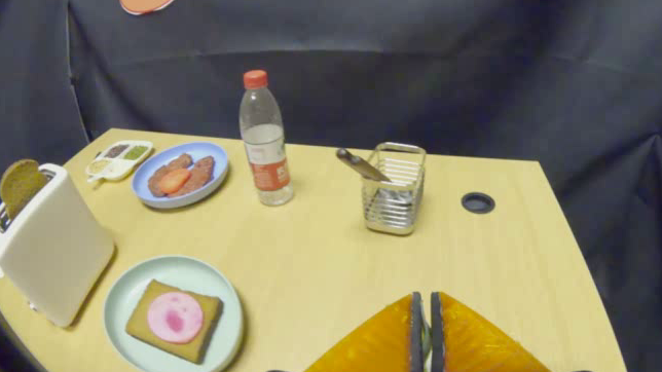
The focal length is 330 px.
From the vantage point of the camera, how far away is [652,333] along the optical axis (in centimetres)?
45.0

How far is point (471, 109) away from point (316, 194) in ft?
1.429

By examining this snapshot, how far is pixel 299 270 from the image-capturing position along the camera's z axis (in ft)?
1.380

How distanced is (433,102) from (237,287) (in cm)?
60.3

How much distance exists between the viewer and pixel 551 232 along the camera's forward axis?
16.15 inches

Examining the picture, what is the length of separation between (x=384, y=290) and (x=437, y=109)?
0.523 meters

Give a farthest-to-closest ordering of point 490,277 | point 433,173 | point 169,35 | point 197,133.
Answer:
point 197,133 → point 169,35 → point 433,173 → point 490,277

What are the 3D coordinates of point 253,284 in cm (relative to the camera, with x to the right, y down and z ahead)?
(-10.8, 14.4, 40.6)

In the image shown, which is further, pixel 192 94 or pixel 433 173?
pixel 192 94

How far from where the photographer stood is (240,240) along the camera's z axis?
1.563ft

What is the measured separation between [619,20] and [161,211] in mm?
1041

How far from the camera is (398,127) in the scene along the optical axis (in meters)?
0.774

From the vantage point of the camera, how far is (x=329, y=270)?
41.7cm

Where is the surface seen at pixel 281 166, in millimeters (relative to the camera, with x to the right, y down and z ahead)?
(-79, -32, 516)

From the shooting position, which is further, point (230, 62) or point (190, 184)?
point (230, 62)

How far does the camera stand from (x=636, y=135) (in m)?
0.546

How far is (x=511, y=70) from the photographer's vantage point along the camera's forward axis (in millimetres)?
612

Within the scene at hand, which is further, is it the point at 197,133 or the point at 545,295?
the point at 197,133

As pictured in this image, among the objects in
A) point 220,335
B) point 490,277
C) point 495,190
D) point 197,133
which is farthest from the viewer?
point 197,133

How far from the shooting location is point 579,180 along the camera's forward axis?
706 millimetres

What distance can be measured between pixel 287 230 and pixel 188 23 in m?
0.693

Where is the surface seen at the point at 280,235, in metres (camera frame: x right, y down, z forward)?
(-0.078, 0.083, 0.479)

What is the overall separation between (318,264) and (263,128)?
226 mm
